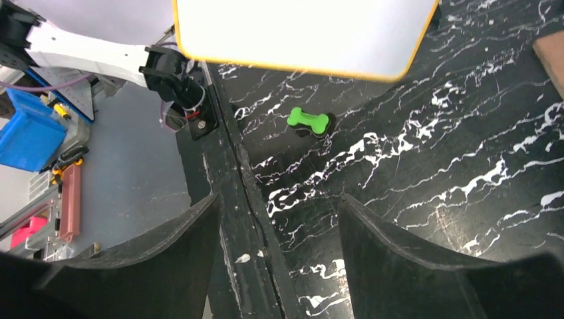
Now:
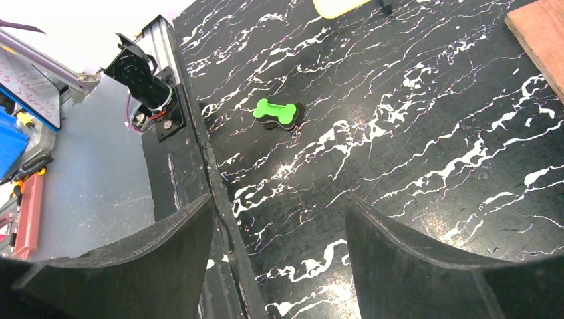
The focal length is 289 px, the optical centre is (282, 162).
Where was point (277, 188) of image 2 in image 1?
[309, 192]
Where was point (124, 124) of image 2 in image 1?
[158, 121]
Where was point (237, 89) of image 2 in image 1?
[270, 94]
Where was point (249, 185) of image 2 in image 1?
[283, 188]
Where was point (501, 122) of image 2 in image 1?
[523, 145]
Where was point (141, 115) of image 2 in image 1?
[175, 114]
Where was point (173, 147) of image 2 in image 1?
[207, 146]
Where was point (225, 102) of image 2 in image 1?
[257, 106]
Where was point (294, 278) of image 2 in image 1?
[325, 275]
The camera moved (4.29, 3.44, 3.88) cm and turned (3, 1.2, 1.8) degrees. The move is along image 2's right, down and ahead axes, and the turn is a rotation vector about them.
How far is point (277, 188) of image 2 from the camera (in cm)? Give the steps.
In image 1: (309, 192)
Lens distortion: small
With the camera's turn undone = (309, 192) rotated by (-3, -1.2, -1.8) degrees = (304, 207)
Disparity in x = 304 − 277 = 27 px
Pixels from centre = 304 − 282 = 22 px
Depth = (focal length × move right − pixels from centre × move ahead) ÷ disparity = (289 × 4.29 − 22 × 3.88) ÷ 27 = (1239.81 − 85.36) ÷ 27 = 1154.45 ÷ 27 = 42.8 cm
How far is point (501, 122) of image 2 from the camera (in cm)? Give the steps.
In image 1: (523, 145)
Lens distortion: small
With the camera's turn undone = (523, 145) rotated by (-3, -1.2, -1.8) degrees = (512, 153)
Disparity in y = 153 − 122 = 31 px
Pixels from centre = 153 − 162 = -9 px
Depth = (focal length × move down − pixels from centre × move ahead) ÷ disparity = (289 × 3.44 − (-9) × 3.88) ÷ 31 = (994.16 − (-34.92)) ÷ 31 = 1029.08 ÷ 31 = 33.2 cm
